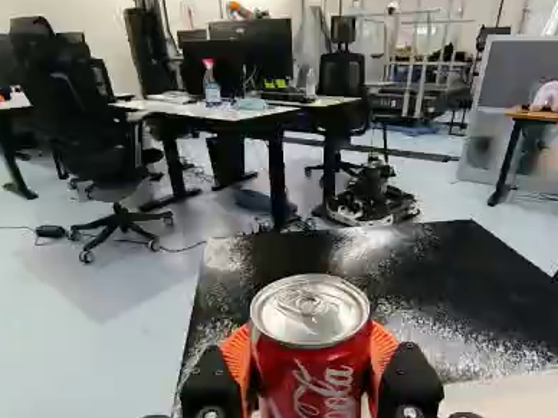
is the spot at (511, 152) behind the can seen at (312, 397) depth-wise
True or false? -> True
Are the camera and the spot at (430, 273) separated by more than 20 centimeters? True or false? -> True
